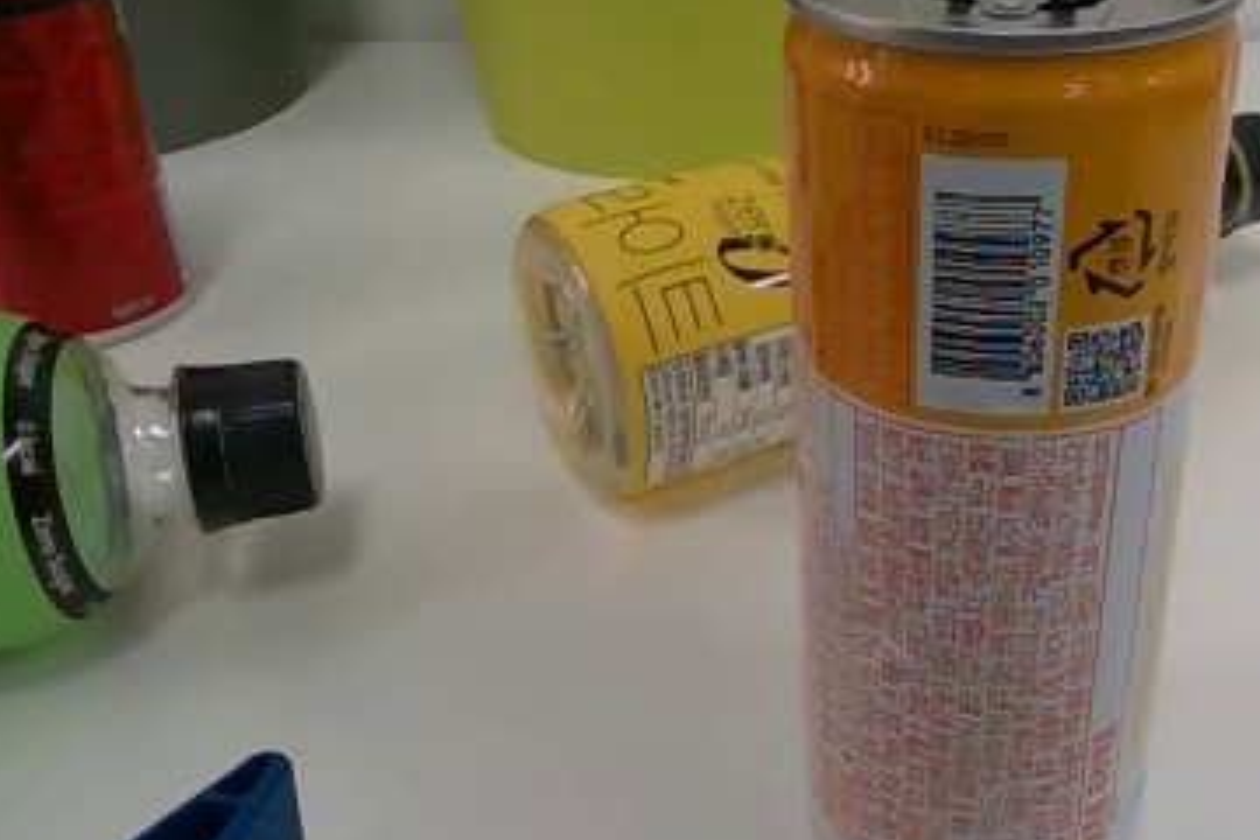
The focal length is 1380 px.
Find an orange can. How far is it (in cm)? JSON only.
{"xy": [995, 414], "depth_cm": 15.6}
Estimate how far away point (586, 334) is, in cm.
27.4
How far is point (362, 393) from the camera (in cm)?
34.5
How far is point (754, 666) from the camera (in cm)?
25.5
